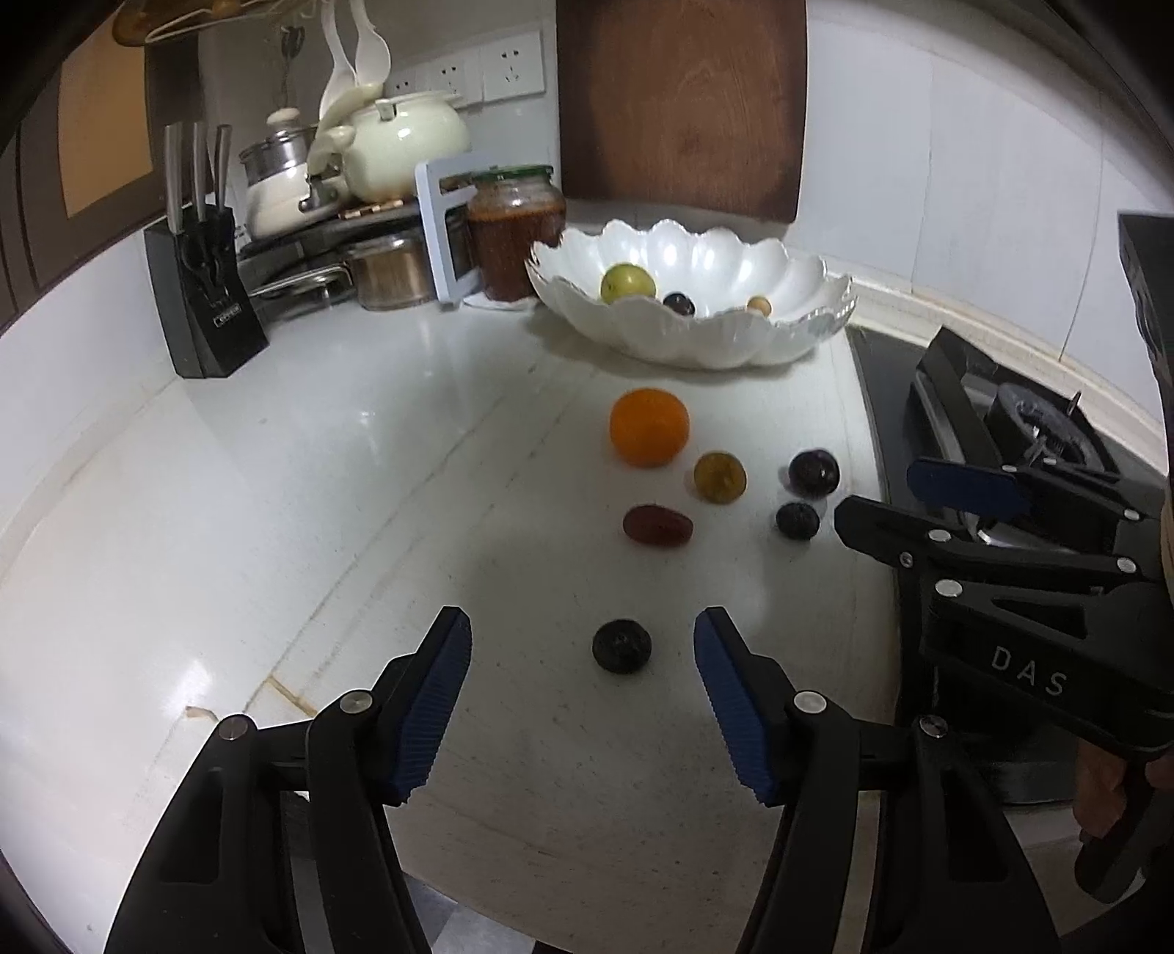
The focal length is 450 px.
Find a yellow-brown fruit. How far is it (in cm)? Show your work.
Position in the image: (720, 478)
Opposite edges: (719, 452), (719, 505)
Size in the image = 505 - 452 = 53 px
True size: about 2.7 cm
Depth = focal length * true size / size in the image = 450 * 2.7 / 53 = 22.9 cm
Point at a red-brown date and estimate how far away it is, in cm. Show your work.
Position in the image: (658, 525)
Opposite edges: (622, 520), (692, 532)
Size in the image = sqrt((692 - 622)^2 + (532 - 520)^2) = 71 px
True size: about 3.3 cm
Depth = focal length * true size / size in the image = 450 * 3.3 / 71 = 20.9 cm
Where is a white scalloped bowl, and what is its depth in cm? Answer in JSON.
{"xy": [734, 335], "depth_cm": 25.9}
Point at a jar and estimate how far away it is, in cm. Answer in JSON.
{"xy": [517, 235], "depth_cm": 38.2}
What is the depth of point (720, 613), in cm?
11.0
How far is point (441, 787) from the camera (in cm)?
13.5
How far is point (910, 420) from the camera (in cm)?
27.2
